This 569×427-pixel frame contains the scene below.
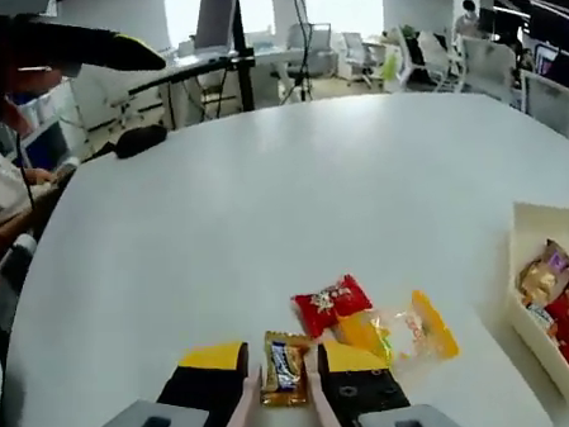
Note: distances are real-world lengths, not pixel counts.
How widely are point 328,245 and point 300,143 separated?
0.623ft

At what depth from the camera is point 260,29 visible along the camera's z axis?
12.440 feet

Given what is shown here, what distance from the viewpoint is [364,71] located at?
3.760m

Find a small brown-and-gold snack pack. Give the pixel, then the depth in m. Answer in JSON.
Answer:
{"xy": [283, 371], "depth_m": 0.124}

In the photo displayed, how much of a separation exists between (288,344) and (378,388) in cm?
7.7

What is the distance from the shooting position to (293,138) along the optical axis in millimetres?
369

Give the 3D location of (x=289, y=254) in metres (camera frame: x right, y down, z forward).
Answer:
(0.004, 0.031, 0.201)

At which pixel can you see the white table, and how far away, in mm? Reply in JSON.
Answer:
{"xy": [293, 184], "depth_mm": 275}

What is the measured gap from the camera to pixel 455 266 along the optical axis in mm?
175

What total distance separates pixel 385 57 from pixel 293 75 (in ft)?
6.375

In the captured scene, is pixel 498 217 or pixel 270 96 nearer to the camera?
pixel 498 217

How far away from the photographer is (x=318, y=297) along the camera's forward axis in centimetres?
15.6

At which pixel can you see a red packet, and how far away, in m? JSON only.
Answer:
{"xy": [330, 303], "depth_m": 0.150}

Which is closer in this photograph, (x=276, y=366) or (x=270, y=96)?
(x=276, y=366)

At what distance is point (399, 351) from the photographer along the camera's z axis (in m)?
0.116

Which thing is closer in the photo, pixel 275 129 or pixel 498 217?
pixel 498 217

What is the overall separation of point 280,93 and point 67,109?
9.474ft

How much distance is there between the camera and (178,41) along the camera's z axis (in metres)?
3.259

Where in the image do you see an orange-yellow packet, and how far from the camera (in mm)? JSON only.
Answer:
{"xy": [417, 330], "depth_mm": 125}

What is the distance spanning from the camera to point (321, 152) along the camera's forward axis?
328 millimetres

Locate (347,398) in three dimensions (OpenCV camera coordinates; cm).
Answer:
(1.9, 5.6, 6.6)

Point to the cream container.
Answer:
(534, 228)
